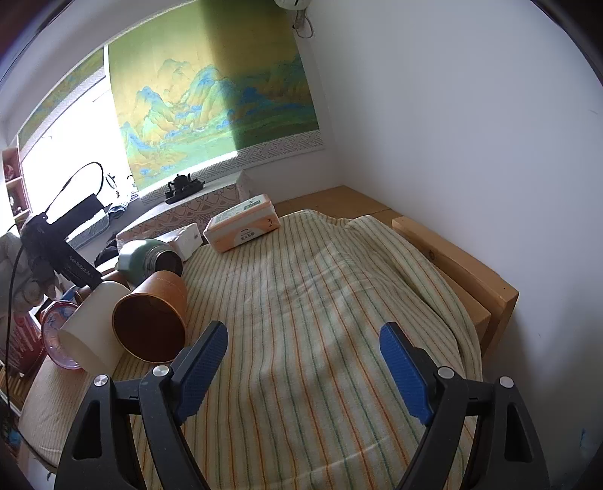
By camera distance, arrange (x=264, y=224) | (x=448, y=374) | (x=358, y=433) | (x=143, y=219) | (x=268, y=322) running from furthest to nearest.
1. (x=143, y=219)
2. (x=264, y=224)
3. (x=268, y=322)
4. (x=358, y=433)
5. (x=448, y=374)

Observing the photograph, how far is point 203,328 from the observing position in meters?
0.207

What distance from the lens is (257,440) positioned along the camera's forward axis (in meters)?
0.107

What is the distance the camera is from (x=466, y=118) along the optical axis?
1.502 ft

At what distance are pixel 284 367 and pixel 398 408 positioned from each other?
8.0cm

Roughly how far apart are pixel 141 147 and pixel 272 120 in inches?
39.73

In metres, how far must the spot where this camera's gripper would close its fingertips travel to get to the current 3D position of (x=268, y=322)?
0.077

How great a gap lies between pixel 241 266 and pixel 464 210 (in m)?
0.743

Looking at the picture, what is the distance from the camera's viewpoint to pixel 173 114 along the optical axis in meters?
1.216

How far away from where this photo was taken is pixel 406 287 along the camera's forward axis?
21.9 cm

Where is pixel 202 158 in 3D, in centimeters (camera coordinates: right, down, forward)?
(-71.5, -73.3, 144.0)

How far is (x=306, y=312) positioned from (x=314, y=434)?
10.7 cm

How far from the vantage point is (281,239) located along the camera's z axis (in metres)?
0.323

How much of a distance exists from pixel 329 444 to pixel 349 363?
0.056 meters

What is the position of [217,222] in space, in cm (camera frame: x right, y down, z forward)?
(-13.2, -6.0, 33.8)

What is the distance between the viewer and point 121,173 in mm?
1810

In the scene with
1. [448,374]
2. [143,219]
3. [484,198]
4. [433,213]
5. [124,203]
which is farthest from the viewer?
[124,203]

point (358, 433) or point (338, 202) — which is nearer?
point (358, 433)

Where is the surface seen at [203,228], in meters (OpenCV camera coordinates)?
(-0.455, -0.149, 0.989)

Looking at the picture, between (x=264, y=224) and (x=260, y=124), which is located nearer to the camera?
(x=264, y=224)

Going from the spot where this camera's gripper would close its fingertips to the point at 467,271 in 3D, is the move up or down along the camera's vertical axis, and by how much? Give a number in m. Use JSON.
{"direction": "up", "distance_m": 0.024}

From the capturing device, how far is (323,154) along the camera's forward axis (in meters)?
1.625

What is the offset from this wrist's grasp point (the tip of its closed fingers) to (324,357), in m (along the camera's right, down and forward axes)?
(0.013, 0.027, 0.016)

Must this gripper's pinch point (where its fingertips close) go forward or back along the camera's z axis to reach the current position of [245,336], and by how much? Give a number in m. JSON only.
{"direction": "forward", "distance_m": 0.060}

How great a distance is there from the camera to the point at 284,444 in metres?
0.102

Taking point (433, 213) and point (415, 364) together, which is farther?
point (433, 213)

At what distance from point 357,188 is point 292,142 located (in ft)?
1.898
